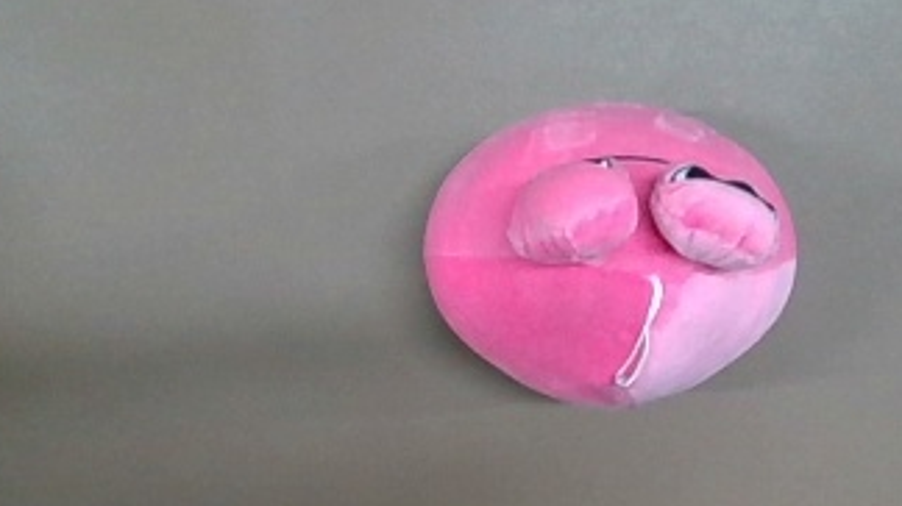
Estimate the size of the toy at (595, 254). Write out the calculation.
True size ≈ 18.3 cm
Edges: (427, 254), (794, 254)
Apparent size = 794 - 427 = 367 px
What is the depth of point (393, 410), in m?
0.649
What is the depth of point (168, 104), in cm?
61.3
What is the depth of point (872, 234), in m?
0.622
